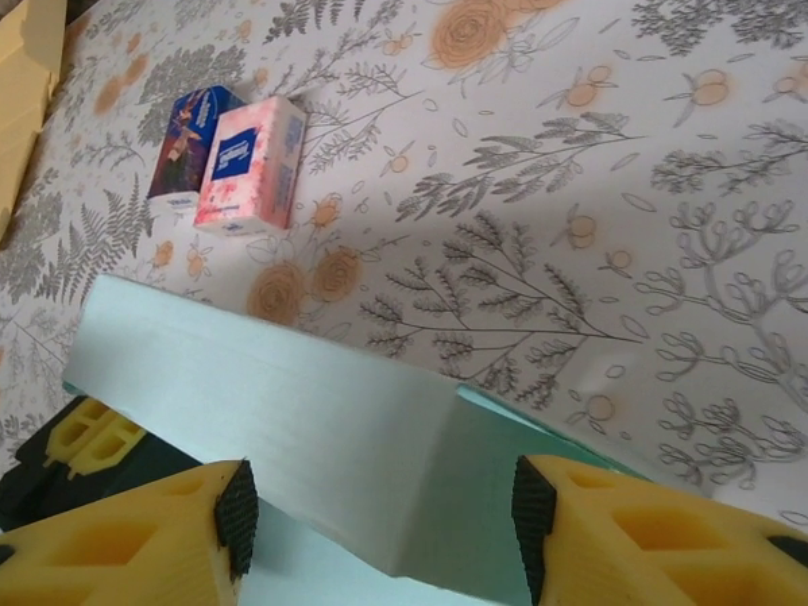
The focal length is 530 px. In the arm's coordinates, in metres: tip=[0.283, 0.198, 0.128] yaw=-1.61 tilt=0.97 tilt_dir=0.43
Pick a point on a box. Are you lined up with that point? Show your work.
Box: at (248, 184)
Going straight down, the gripper lands at: (411, 483)
Offset right in the image ≈ -0.135 m
Offset up in the image ≈ 0.154 m
Image right, in the arm's axes = (cos(yaw), sin(yaw)) = (cos(-1.61), sin(-1.61)) = (-0.039, -0.999)
Image up, in the arm's axes = (-sin(yaw), cos(yaw)) = (0.999, -0.039)
Move = offset right × image right + offset up × image up = -0.135 × (-0.039, -0.999) + 0.154 × (0.999, -0.039) = (0.159, 0.129) m
Target = tip + move = (0.283, 0.198) + (0.159, 0.129) = (0.442, 0.327) m
Length of the move = √(0.159² + 0.129²) = 0.205 m
Lined up (within 0.02 m)? 0.205 ≥ 0.02, so no
